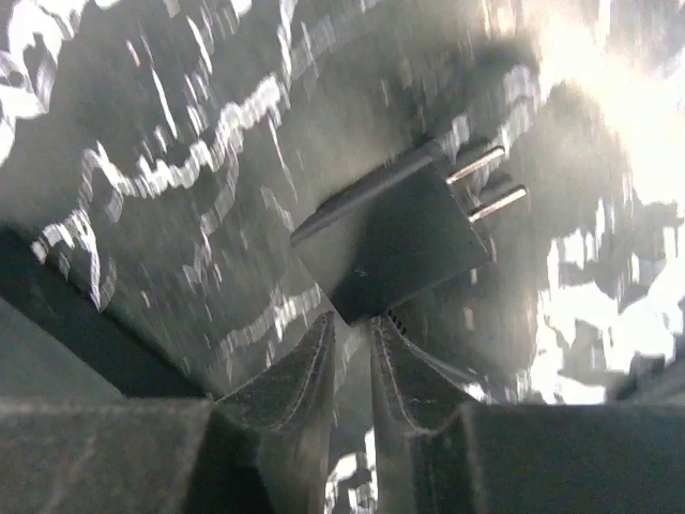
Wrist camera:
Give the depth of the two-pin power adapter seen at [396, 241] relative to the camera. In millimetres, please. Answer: Roughly 154 millimetres from the viewpoint.
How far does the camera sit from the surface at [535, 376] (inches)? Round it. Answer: It's 6 inches away.
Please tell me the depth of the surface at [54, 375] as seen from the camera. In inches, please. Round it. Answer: About 8 inches.
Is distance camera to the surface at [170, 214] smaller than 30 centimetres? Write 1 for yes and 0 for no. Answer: 1
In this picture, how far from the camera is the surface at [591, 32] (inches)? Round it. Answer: That's 5 inches.
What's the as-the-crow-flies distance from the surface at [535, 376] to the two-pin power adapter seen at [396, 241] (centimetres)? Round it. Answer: Roughly 7 centimetres.
